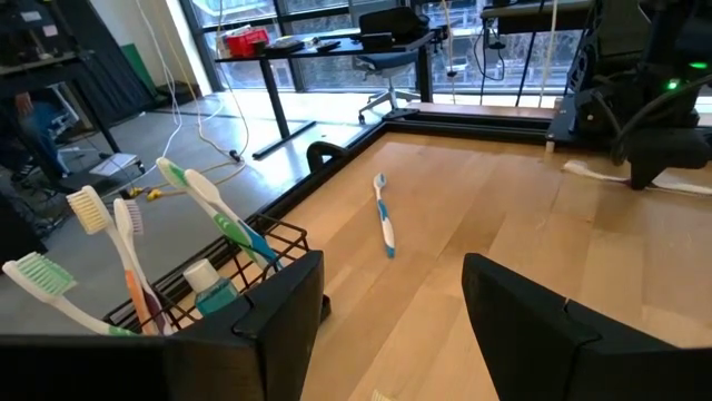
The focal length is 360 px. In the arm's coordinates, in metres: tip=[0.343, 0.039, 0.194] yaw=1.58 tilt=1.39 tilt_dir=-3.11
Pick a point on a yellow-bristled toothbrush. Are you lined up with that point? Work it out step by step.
Yellow-bristled toothbrush: pixel (85, 201)
Where the gripper would land, going straight down: below the picture
Offset right in the picture ~ -0.200 m
Offset up in the picture ~ 0.122 m
Picture right, in the arm's axes = (cos(yaw), sin(yaw)) = (cos(1.58), sin(1.58)) = (-0.009, 1.000)
Picture up, in the arm's axes = (-sin(yaw), cos(yaw)) = (-1.000, -0.009)
Move = offset right * picture right + offset up * picture up = -0.200 * (-0.009, 1.000) + 0.122 * (-1.000, -0.009) = (-0.120, -0.201) m
New position = tip + move = (0.343, 0.039) + (-0.120, -0.201) = (0.223, -0.162) m
Length of the move = sqrt((-0.120)**2 + (-0.201)**2) = 0.234 m
Lined up (within 0.02 m)? 0.234 >= 0.02, so no
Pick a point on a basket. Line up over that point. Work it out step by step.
Basket: pixel (216, 252)
Where the gripper would land, going straight down: below the picture
Offset right in the picture ~ -0.214 m
Offset up in the picture ~ 0.274 m
Picture right, in the arm's axes = (cos(yaw), sin(yaw)) = (cos(1.58), sin(1.58)) = (-0.009, 1.000)
Picture up, in the arm's axes = (-sin(yaw), cos(yaw)) = (-1.000, -0.009)
Move = offset right * picture right + offset up * picture up = -0.214 * (-0.009, 1.000) + 0.274 * (-1.000, -0.009) = (-0.272, -0.216) m
New position = tip + move = (0.343, 0.039) + (-0.272, -0.216) = (0.071, -0.177) m
Length of the move = sqrt((-0.272)**2 + (-0.216)**2) = 0.347 m
Lined up to begin with (within 0.02 m)? 0.347 >= 0.02, so no
